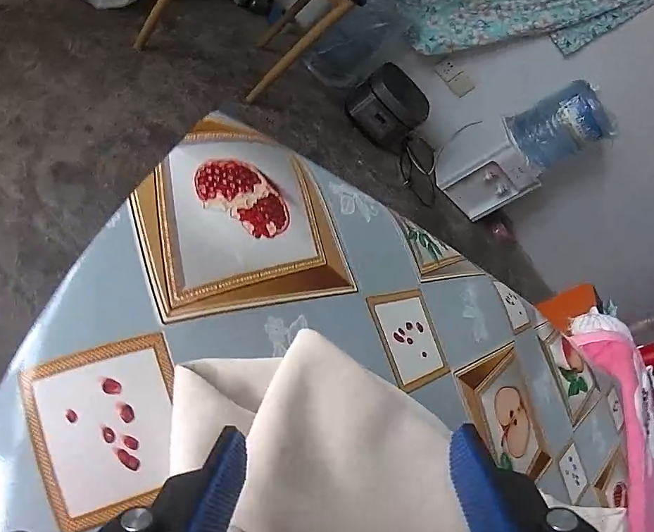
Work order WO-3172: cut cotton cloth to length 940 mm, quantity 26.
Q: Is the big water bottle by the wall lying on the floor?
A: No, it's sitting on top of a white water dispenser.
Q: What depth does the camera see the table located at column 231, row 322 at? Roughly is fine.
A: 8 inches
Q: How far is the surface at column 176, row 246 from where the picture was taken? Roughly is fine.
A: 8 inches
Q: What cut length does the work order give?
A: The cut length is 940 mm.
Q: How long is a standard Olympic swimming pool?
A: A standard Olympic swimming pool is 50 metres long.
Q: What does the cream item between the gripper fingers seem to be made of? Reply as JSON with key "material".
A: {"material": "fabric"}
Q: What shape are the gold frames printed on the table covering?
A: The printed frames are four-sided, roughly square or rectangular.
